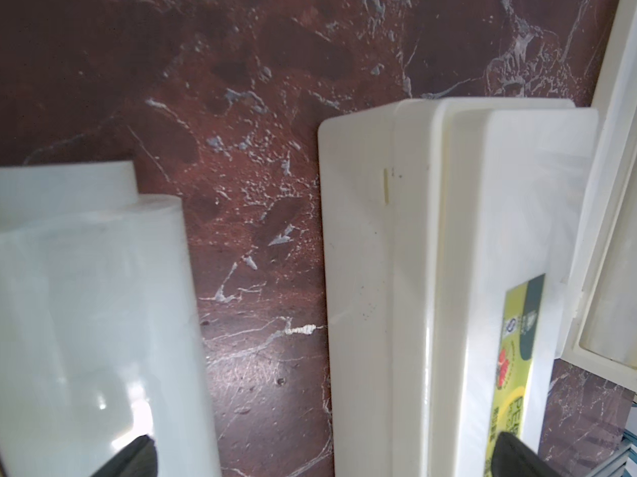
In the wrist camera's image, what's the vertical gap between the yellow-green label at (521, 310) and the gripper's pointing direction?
Up by 7 mm.
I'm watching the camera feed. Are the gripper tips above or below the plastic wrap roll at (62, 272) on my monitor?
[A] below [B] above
A
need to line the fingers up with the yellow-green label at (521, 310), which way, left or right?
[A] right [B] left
A
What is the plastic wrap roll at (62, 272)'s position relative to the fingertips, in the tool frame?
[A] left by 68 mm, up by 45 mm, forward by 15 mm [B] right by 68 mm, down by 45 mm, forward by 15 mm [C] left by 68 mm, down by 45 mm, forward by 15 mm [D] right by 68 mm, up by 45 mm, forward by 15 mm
A
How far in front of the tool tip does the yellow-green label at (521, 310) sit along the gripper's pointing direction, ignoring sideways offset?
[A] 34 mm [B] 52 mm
B
